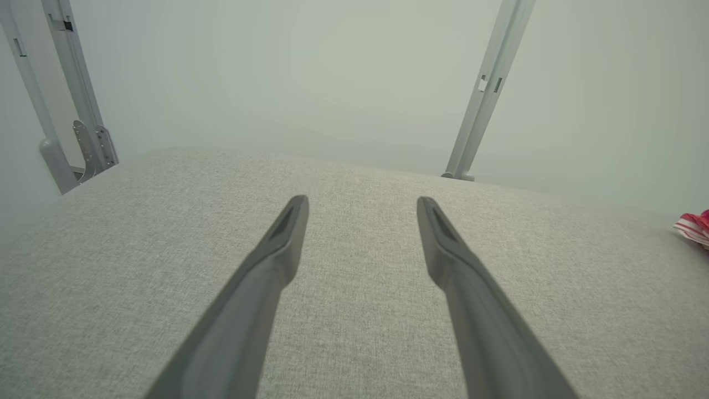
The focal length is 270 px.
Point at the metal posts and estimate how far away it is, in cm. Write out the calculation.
Location: (482, 111)
Edge pixels: (474, 83), (501, 92)
Span in pixels = sqrt((501 - 474)^2 + (92 - 83)^2) = 28 px
True span: about 7.1 cm
Depth = focal length * true span / span in pixels = 270 * 7.1 / 28 = 68.5 cm
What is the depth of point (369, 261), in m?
0.252
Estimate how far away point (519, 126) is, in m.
0.697
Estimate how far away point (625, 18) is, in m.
0.555
